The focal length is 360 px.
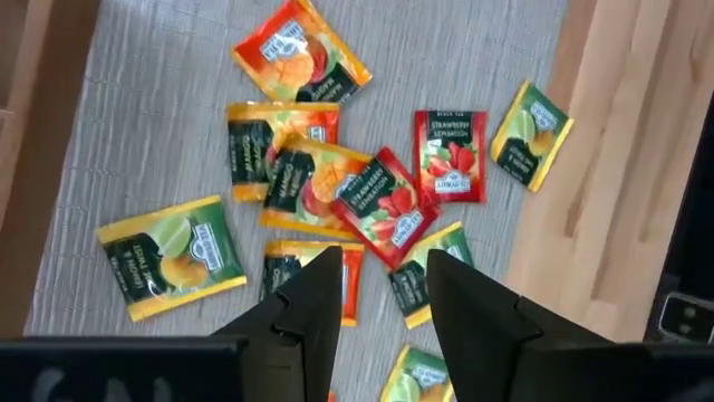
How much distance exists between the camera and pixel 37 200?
0.659ft

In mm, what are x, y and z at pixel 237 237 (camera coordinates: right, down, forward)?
(-86, 23, 252)

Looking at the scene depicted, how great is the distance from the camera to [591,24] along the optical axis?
32.7 centimetres

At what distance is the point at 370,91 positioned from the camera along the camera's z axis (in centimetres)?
27.0

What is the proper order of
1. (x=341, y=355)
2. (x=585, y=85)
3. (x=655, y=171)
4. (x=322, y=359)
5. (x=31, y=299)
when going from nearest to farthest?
1. (x=322, y=359)
2. (x=31, y=299)
3. (x=341, y=355)
4. (x=585, y=85)
5. (x=655, y=171)

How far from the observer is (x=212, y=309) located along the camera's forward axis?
25.2 centimetres

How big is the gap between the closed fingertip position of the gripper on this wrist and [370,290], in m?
0.185

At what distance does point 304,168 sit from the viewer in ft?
0.834

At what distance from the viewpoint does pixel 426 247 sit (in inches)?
11.72

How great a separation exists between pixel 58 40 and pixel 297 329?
234 millimetres

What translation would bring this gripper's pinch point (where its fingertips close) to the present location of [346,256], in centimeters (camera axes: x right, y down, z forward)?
(-2.0, 2.1, 16.8)

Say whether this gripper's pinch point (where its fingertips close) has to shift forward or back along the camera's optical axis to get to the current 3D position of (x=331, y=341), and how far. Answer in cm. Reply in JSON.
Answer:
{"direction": "back", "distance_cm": 2.5}

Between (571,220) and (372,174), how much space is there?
0.212 metres

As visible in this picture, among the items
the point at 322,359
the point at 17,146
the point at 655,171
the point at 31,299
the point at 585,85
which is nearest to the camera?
the point at 322,359

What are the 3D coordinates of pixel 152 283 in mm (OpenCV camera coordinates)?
(-137, 52, 238)

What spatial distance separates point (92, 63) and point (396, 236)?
230 mm

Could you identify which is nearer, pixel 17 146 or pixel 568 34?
pixel 17 146

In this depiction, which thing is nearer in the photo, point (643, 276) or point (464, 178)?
point (464, 178)

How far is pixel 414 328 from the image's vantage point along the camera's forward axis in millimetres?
305

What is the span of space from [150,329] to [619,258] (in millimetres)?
434

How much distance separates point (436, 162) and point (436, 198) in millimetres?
29

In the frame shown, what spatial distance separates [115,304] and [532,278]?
33.9cm

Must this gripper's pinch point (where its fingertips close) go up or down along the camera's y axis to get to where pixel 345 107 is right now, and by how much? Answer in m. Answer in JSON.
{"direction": "up", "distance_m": 0.090}

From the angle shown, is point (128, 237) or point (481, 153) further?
point (481, 153)

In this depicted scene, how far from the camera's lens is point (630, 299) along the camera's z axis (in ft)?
1.265

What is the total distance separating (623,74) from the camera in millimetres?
346

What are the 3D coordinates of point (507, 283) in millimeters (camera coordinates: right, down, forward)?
(135, 72, 331)
